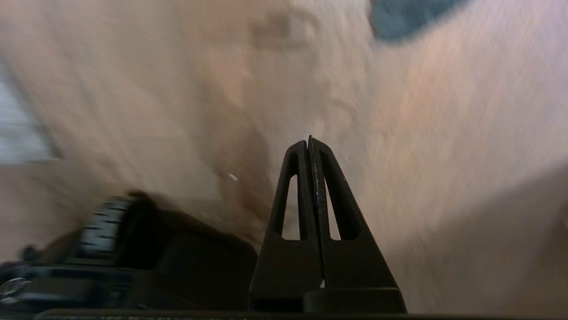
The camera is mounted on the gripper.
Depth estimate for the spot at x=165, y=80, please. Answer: 40.1 centimeters
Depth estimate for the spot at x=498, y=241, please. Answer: 56.7 centimeters
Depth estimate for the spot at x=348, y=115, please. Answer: 41.2 centimeters
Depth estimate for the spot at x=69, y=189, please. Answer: 56.2 centimeters
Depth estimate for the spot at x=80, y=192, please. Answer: 56.5 centimeters
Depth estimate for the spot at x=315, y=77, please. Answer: 38.1 centimeters
